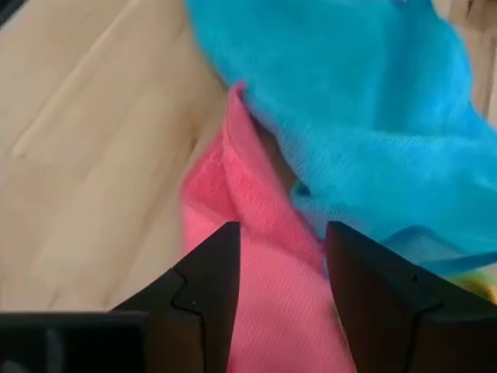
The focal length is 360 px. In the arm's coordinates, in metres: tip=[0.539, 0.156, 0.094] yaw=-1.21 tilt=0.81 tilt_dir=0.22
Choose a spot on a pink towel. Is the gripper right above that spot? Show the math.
Pink towel: at (287, 338)
Where the gripper would land: (249, 279)
Gap right in the picture ≈ 0.019 m
Gap up in the picture ≈ -0.027 m
Picture right, in the arm's axes = (cos(yaw), sin(yaw)) = (cos(-1.21), sin(-1.21)) = (0.353, -0.936)
Picture up, in the arm's axes = (-sin(yaw), cos(yaw)) = (0.936, 0.353)
Move = gap right × picture right + gap up × picture up = 0.019 × (0.353, -0.936) + (-0.027) × (0.936, 0.353) = (-0.019, -0.027) m
Goal = tip + move = (0.539, 0.156) + (-0.019, -0.027) = (0.520, 0.129) m
Length of the move = √((-0.019)² + (-0.027)²) = 0.033 m
Lined up (within 0.02 m)? 0.033 ≥ 0.02, so no
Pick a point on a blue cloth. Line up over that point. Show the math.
Blue cloth: at (348, 57)
Where the gripper would land: (249, 279)
Gap right in the picture ≈ 0.067 m
Gap up in the picture ≈ 0.151 m
Picture right, in the arm's axes = (cos(yaw), sin(yaw)) = (cos(-1.21), sin(-1.21)) = (0.353, -0.936)
Picture up, in the arm's axes = (-sin(yaw), cos(yaw)) = (0.936, 0.353)
Move = gap right × picture right + gap up × picture up = 0.067 × (0.353, -0.936) + 0.151 × (0.936, 0.353) = (0.165, -0.009) m
Goal = tip + move = (0.539, 0.156) + (0.165, -0.009) = (0.704, 0.147) m
Length of the move = √(0.165² + (-0.009)²) = 0.165 m
Lined up to begin with (within 0.02 m)? 0.165 ≥ 0.02, so no
